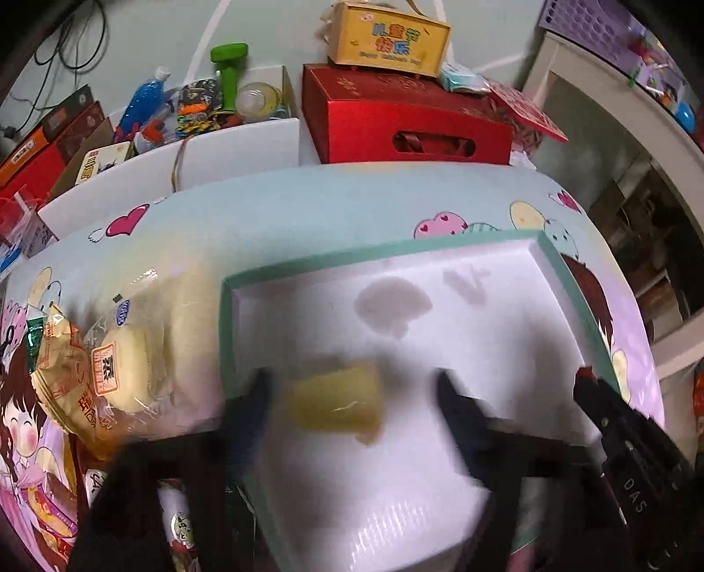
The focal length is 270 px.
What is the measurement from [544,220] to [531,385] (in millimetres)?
209

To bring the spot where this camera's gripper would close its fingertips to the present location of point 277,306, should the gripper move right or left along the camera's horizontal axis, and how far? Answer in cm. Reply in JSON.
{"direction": "left", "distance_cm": 5.1}

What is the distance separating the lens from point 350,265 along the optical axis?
190 mm

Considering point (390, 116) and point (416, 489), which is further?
point (390, 116)

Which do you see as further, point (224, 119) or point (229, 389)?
point (224, 119)

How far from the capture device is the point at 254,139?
246 millimetres

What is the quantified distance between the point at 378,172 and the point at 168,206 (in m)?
0.228

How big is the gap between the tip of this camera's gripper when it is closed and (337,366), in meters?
0.042

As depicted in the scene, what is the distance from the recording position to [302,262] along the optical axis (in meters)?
0.174

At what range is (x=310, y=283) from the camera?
19.1cm

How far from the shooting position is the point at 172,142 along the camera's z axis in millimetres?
286

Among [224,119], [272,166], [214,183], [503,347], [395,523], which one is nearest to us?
[395,523]

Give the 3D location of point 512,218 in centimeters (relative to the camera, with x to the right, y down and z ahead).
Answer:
(18.3, -9.6, 25.6)

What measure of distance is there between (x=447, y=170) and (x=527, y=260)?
145 mm

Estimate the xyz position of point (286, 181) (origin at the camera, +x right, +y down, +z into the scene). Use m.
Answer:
(-0.066, -0.123, 0.250)

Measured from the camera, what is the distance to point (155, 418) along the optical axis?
13.6 cm

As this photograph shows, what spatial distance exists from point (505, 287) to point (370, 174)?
178 millimetres

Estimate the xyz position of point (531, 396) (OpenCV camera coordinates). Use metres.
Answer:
(0.142, 0.073, 0.169)

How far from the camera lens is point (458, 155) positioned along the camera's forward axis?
35.8 centimetres

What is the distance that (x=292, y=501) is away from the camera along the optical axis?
5.04 inches

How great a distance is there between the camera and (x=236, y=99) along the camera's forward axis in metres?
0.266

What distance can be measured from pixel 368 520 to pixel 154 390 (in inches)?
5.95

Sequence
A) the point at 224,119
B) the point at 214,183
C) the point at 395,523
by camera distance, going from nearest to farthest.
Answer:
the point at 395,523, the point at 214,183, the point at 224,119

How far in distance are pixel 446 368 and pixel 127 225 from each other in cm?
32.6

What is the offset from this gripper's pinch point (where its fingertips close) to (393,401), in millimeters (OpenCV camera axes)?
(28, 28, 33)

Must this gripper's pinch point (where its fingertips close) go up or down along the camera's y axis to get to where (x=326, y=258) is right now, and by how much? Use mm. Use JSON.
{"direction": "up", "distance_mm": 64}

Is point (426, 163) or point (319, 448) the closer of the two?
point (319, 448)
